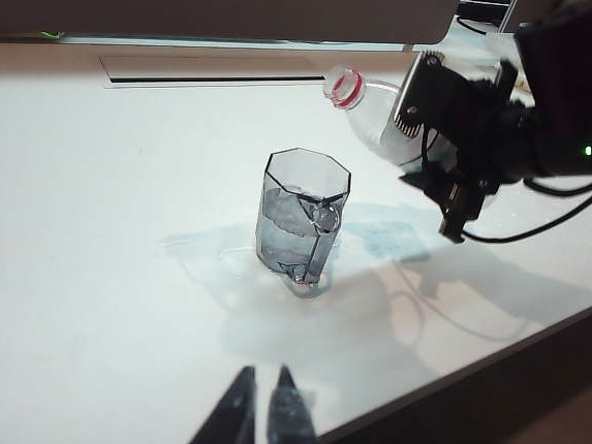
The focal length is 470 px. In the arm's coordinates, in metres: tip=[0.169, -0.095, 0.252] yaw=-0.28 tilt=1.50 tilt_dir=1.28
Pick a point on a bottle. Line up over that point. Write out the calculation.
Bottle: pixel (371, 119)
Where the gripper would land: below the picture
Offset right in the picture ≈ 0.074 m
Offset up in the picture ≈ 0.327 m
Picture right, in the arm's axes = (cos(yaw), sin(yaw)) = (cos(-0.28), sin(-0.28)) = (0.961, -0.276)
Picture up, in the arm's axes = (-sin(yaw), cos(yaw)) = (0.276, 0.961)
Move = offset right × picture right + offset up × picture up = 0.074 × (0.961, -0.276) + 0.327 × (0.276, 0.961) = (0.161, 0.294) m
Target = tip + move = (0.169, -0.095) + (0.161, 0.294) = (0.330, 0.199) m
Length of the move = √(0.161² + 0.294²) = 0.335 m
Already lined up (within 0.02 m)? 0.335 ≥ 0.02, so no
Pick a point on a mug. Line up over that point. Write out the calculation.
Mug: pixel (302, 212)
Where the gripper would land: below the picture
Offset right in the picture ≈ 0.026 m
Offset up in the picture ≈ 0.271 m
Picture right, in the arm's axes = (cos(yaw), sin(yaw)) = (cos(-0.28), sin(-0.28)) = (0.961, -0.276)
Picture up, in the arm's axes = (-sin(yaw), cos(yaw)) = (0.276, 0.961)
Move = offset right × picture right + offset up × picture up = 0.026 × (0.961, -0.276) + 0.271 × (0.276, 0.961) = (0.100, 0.253) m
Target = tip + move = (0.169, -0.095) + (0.100, 0.253) = (0.269, 0.158) m
Length of the move = √(0.100² + 0.253²) = 0.272 m
Already lined up (within 0.02 m)? 0.272 ≥ 0.02, so no
